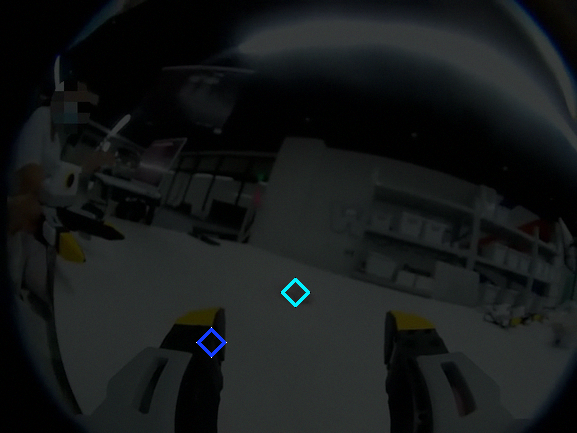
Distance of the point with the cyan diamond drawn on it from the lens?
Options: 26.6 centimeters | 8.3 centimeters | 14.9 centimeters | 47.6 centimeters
47.6 centimeters
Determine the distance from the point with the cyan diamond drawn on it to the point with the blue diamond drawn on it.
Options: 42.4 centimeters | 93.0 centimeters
42.4 centimeters
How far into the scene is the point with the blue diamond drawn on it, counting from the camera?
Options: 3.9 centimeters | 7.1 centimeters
7.1 centimeters
